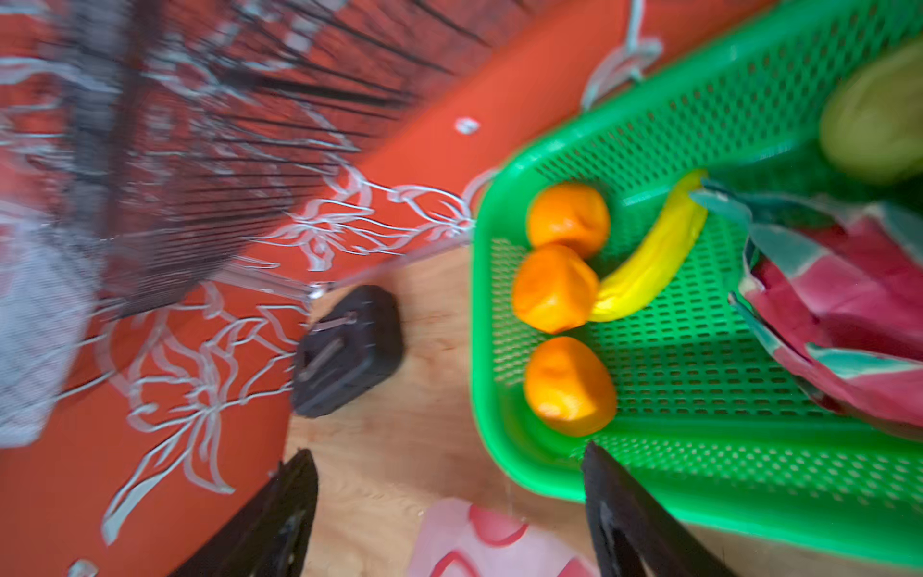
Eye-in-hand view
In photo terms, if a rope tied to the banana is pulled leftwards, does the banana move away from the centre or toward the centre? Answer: toward the centre
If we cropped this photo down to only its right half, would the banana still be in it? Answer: yes
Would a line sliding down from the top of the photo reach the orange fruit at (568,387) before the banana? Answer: no
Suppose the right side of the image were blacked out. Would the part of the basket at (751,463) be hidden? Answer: yes
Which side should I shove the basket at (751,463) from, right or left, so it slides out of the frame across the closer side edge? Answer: left
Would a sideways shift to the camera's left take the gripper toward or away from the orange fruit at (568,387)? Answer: away from
